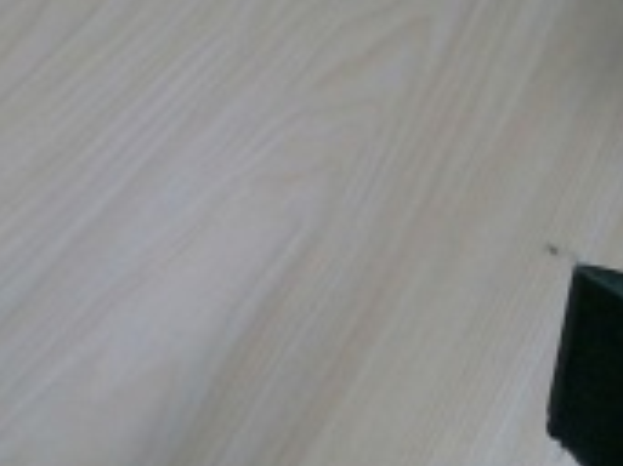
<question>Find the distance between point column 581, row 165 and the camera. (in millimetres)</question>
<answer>324 millimetres.</answer>
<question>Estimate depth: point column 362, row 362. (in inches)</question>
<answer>10.1 inches.</answer>
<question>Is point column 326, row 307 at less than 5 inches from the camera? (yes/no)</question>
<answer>No.</answer>
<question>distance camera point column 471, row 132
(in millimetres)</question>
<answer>323 millimetres.</answer>
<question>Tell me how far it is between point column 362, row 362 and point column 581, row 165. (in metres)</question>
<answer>0.128 metres.</answer>
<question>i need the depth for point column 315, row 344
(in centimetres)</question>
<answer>25.8 centimetres.</answer>
